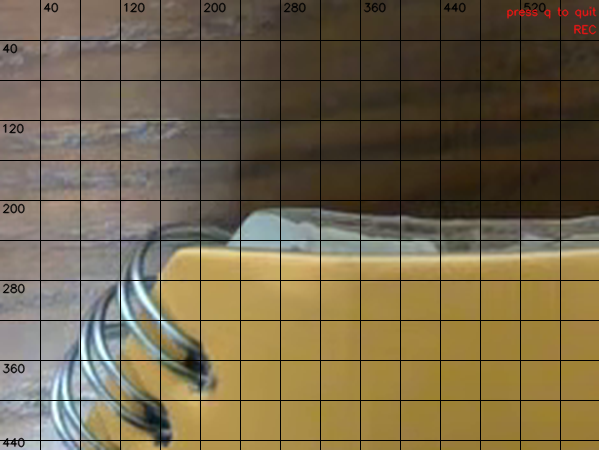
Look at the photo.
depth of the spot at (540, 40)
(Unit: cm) 8.3
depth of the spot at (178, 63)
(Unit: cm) 9.3
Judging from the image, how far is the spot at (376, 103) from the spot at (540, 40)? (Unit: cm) 1.8
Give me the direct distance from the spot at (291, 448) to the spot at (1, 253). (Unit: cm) 4.7
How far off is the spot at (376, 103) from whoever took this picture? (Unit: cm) 8.8
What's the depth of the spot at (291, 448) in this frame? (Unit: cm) 7.0
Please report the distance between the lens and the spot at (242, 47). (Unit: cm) 9.1
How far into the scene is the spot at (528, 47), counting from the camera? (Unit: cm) 8.4
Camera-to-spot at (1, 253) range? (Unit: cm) 10.1
